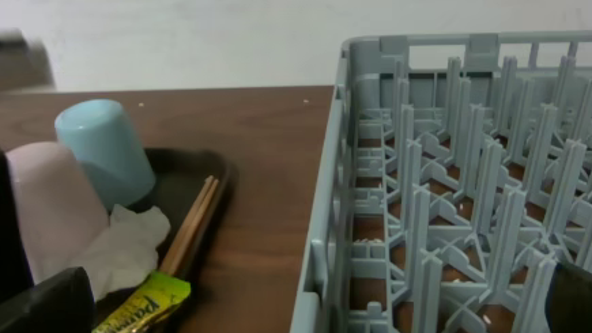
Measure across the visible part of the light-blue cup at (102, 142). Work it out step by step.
Physical size ≈ 10.1 cm
Opposite edges: (77, 103), (138, 200)
Size in the image = √((138 − 77)² + (200 − 103)²) = 115 px
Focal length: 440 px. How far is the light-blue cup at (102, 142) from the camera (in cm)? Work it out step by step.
Distance = focal length × physical size / size in the image = 440 × 10.1 / 115 = 38.6 cm
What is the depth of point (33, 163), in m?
0.312
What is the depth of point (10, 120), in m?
0.582
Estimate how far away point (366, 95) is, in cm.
48.8
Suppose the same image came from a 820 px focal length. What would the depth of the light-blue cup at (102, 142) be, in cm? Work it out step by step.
Distance = focal length × physical size / size in the image = 820 × 10.1 / 115 = 72.0 cm
